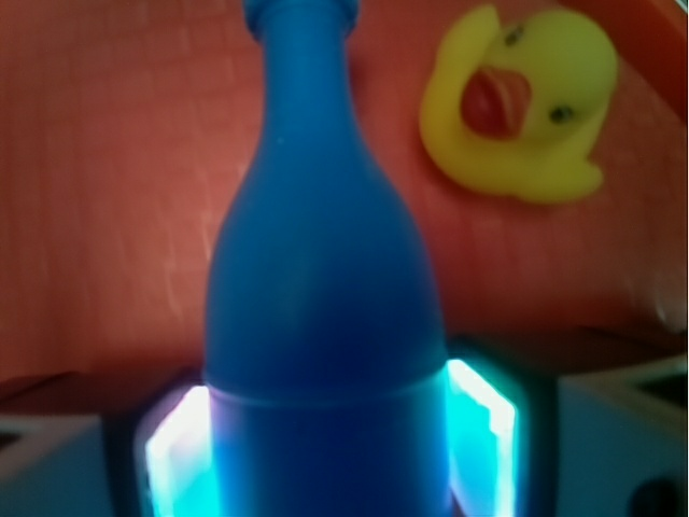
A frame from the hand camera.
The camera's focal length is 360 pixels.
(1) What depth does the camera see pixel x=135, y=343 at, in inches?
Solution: 3 in, roughly.
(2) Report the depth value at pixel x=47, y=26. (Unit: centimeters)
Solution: 7 cm, roughly.
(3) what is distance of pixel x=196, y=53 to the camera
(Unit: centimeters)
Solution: Around 7 cm.
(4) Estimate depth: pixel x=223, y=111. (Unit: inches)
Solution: Close to 3 in.
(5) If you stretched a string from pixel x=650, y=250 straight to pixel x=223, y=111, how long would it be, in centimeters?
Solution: Roughly 9 cm.
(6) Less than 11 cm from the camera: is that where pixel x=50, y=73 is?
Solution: yep
